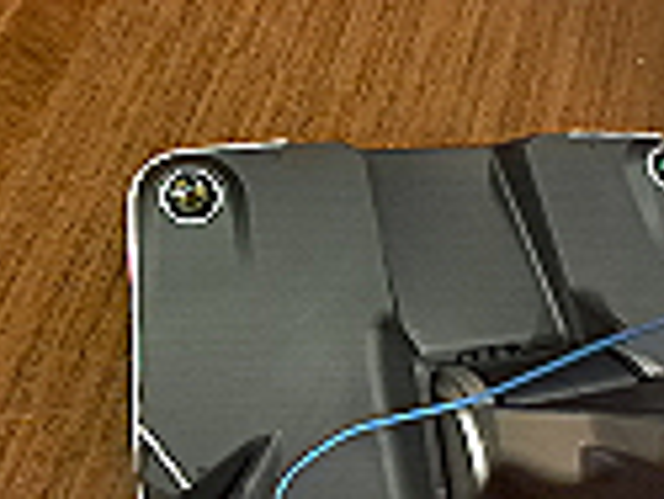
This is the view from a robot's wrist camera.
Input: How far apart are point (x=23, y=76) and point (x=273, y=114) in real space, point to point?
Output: 36.5 cm
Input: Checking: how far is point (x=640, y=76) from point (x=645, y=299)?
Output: 68.9 cm
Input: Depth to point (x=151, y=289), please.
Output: 41.8 cm
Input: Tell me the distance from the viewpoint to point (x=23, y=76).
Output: 72.7 cm
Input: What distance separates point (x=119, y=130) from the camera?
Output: 73.1 cm
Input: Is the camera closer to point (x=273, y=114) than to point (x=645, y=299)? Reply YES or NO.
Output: NO
